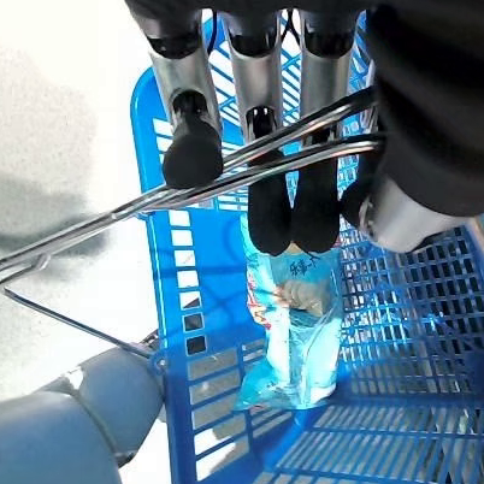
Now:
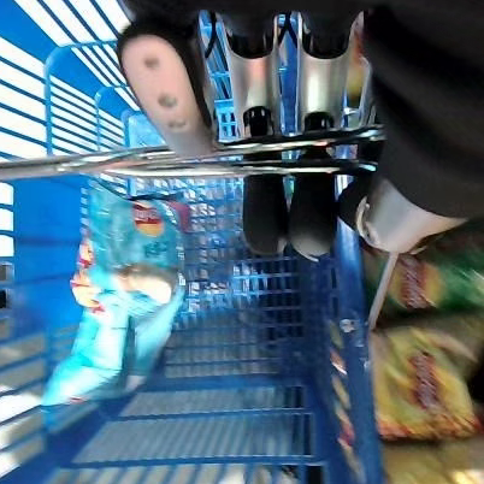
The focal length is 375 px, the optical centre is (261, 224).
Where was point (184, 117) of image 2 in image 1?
moved
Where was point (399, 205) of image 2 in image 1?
on the gripper
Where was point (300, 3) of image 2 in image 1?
on the gripper
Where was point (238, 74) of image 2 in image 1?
on the gripper
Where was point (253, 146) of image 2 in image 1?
moved
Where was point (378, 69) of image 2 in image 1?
on the gripper
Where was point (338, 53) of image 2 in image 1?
on the gripper
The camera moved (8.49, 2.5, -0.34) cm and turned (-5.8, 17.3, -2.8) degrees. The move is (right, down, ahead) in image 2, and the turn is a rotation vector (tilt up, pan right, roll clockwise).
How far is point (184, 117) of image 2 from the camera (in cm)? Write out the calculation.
Match in image 1: it moved, so can't triangulate
Depth by eye: about 9.1 cm
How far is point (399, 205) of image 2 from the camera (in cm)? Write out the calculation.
Match in image 1: it moves with the camera, so can't triangulate
Depth by eye: about 8.6 cm
